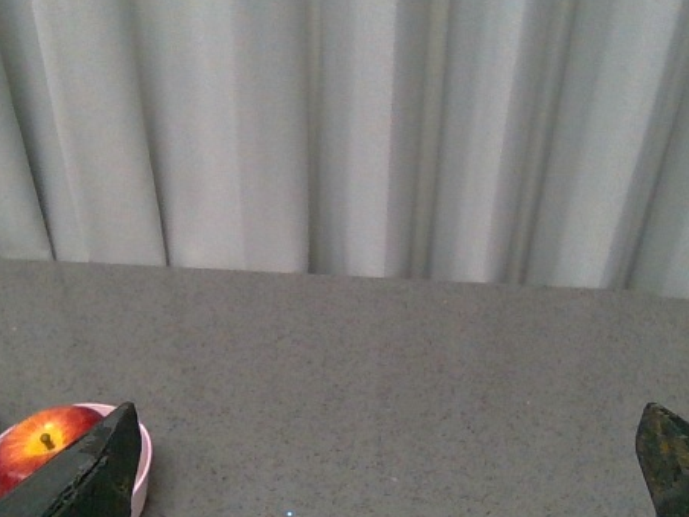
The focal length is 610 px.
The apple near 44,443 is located 36cm from the end effector's fingertips.
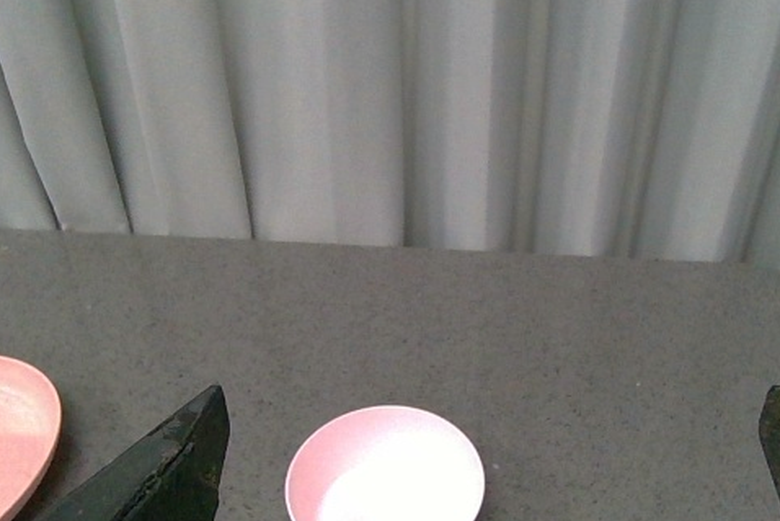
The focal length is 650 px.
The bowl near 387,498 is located 37cm from the end effector's fingertips.
